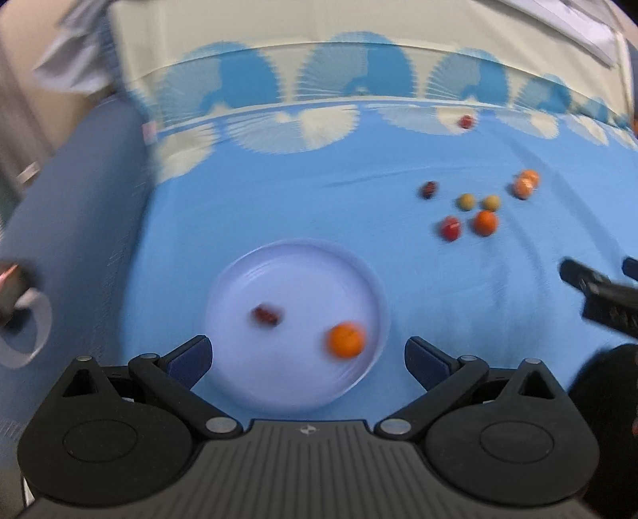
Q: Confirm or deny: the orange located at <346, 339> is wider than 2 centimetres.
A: yes
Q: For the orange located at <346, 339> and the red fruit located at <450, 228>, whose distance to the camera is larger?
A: red fruit
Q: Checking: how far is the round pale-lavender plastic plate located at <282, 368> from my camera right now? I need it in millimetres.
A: 291
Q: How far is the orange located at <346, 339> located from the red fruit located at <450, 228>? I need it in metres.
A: 0.209
